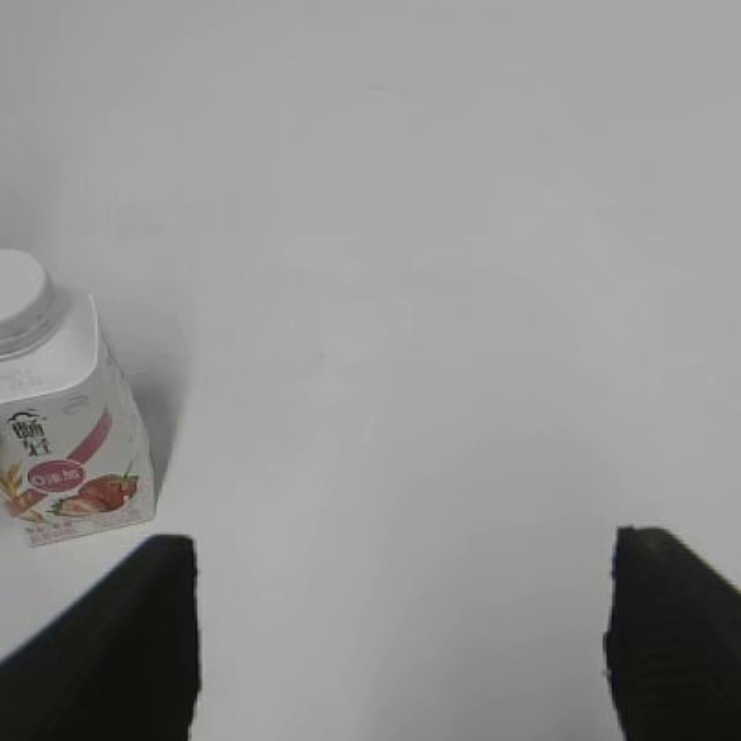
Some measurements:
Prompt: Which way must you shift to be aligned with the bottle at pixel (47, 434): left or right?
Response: left

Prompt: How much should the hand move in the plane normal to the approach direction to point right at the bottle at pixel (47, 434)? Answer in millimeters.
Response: 126 millimeters to the left, 70 millimeters down

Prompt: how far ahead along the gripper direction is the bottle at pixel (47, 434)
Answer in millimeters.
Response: about 197 millimeters

